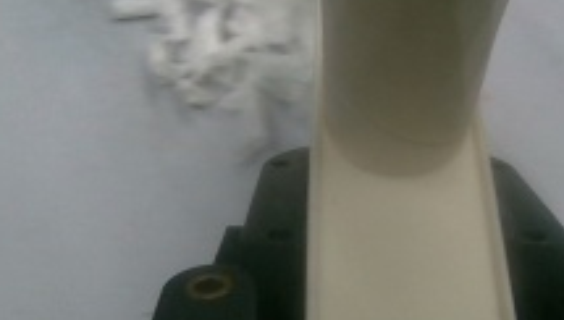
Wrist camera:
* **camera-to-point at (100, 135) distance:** 19.4 centimetres.
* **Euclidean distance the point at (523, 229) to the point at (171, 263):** 11.3 centimetres.
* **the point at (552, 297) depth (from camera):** 7.5 centimetres.
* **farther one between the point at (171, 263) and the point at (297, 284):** The point at (171, 263).
